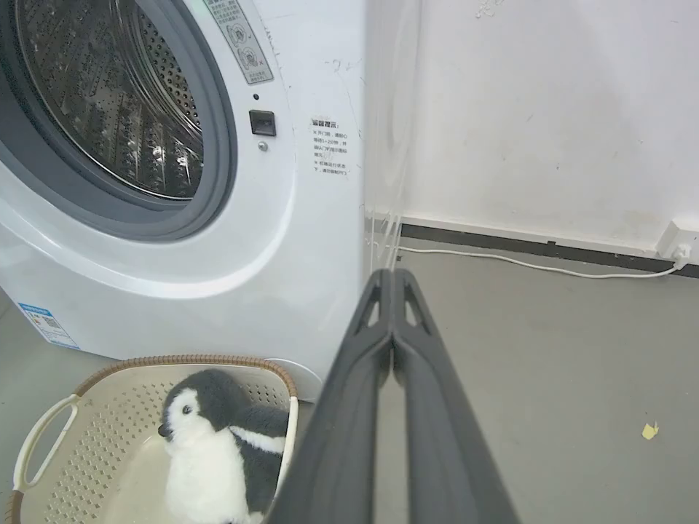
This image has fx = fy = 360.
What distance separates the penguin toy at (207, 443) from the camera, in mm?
449 mm

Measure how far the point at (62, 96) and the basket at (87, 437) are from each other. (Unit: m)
0.472 m

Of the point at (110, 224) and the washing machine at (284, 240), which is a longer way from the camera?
The point at (110, 224)

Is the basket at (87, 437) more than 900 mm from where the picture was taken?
No

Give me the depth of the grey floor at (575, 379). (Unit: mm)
647 mm

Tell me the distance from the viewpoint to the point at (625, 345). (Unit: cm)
70.0 cm

